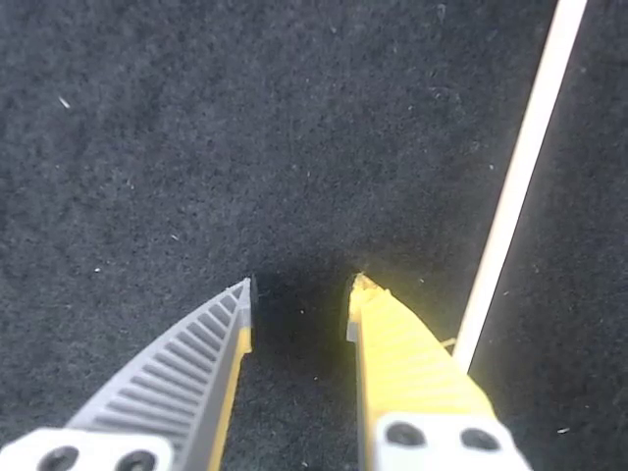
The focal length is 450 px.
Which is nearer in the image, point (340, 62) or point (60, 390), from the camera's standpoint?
point (340, 62)

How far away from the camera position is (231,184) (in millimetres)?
119

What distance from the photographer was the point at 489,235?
125mm

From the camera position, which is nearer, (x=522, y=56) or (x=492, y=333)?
(x=522, y=56)

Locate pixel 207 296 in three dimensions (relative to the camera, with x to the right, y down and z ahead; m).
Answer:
(-0.027, 0.019, 0.127)

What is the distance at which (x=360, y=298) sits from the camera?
0.370ft

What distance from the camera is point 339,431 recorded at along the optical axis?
14.2 cm

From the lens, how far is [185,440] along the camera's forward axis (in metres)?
0.074

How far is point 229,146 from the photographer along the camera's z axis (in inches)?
4.57

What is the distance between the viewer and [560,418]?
14.3 centimetres

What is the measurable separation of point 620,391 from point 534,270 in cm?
5.4

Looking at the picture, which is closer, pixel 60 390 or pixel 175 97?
pixel 175 97

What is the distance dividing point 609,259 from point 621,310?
0.018 m

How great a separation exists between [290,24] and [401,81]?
31mm

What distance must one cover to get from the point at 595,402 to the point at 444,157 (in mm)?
95

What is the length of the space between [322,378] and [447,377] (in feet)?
0.190

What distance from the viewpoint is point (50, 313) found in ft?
0.416

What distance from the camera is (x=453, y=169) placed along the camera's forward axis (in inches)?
4.72

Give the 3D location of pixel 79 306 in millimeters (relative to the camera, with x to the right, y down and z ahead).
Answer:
(-63, 22, 127)

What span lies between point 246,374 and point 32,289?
0.213 feet

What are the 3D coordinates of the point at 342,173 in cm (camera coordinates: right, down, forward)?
(1.1, -1.5, 11.9)
